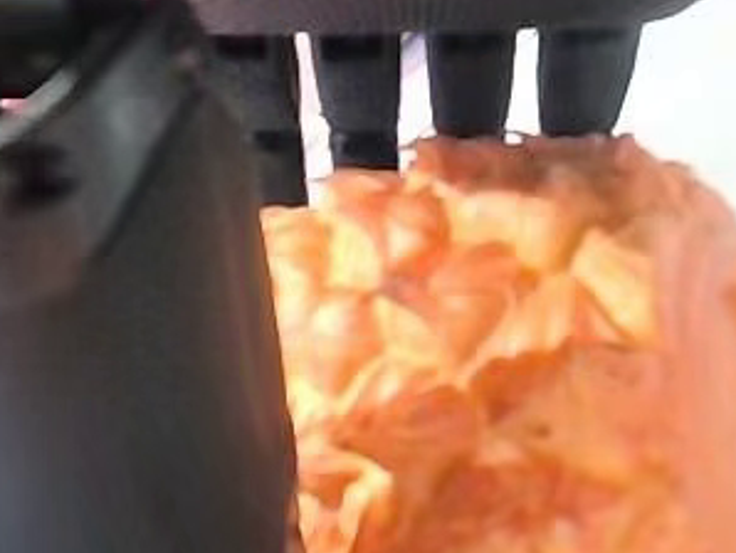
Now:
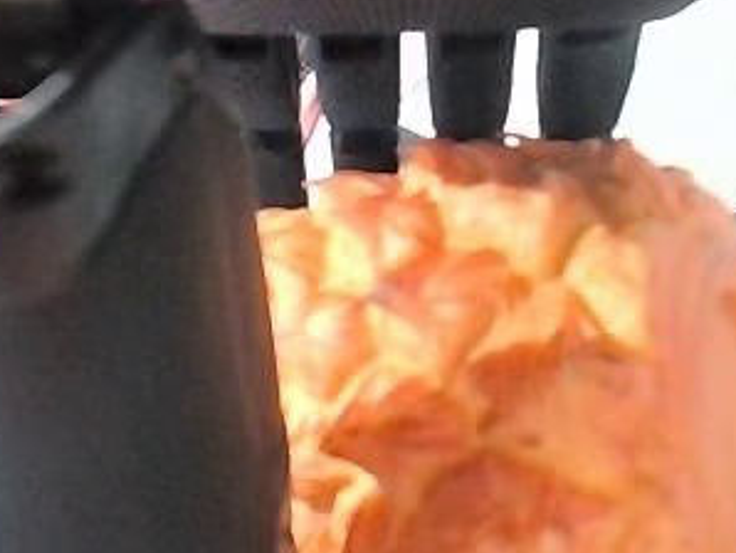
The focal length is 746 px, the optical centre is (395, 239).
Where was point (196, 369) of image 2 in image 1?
on the gripper
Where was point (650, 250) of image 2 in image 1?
moved
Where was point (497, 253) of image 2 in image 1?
moved
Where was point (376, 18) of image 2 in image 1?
on the gripper
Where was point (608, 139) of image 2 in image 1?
on the gripper
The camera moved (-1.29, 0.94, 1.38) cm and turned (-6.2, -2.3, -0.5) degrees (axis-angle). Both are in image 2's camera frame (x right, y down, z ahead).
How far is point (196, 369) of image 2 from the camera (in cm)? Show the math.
In image 1: it moves with the camera, so can't triangulate
Depth by eye ≈ 5.8 cm
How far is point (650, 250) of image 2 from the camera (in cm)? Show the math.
In image 1: it moved, so can't triangulate
Depth by eye ≈ 9.9 cm
